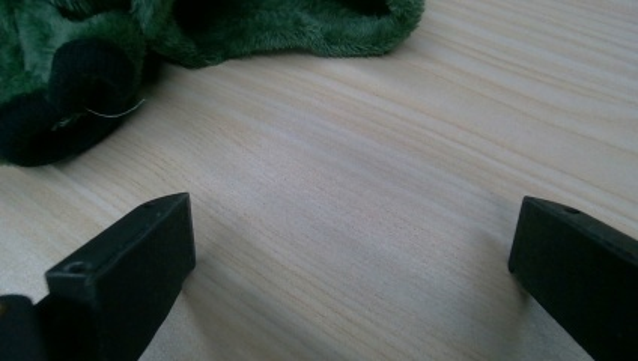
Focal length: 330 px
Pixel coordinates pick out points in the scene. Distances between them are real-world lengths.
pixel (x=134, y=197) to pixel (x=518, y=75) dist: 15.2 cm
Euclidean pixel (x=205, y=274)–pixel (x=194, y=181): 3.2 cm
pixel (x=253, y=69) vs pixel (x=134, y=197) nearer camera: pixel (x=134, y=197)
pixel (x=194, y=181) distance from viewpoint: 11.0 cm
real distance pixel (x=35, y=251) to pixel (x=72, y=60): 5.9 cm
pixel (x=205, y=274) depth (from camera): 9.6 cm
